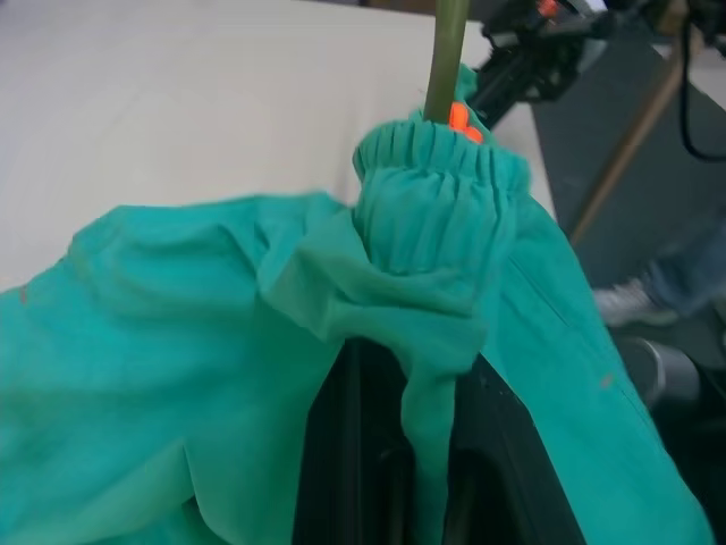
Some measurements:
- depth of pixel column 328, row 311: 7.3 centimeters
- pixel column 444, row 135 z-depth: 8.1 centimeters
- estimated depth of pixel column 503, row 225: 7.5 centimeters
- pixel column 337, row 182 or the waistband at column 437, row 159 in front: The waistband at column 437, row 159
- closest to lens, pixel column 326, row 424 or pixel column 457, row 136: Pixel column 326, row 424
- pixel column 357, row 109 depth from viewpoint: 43.6 centimeters
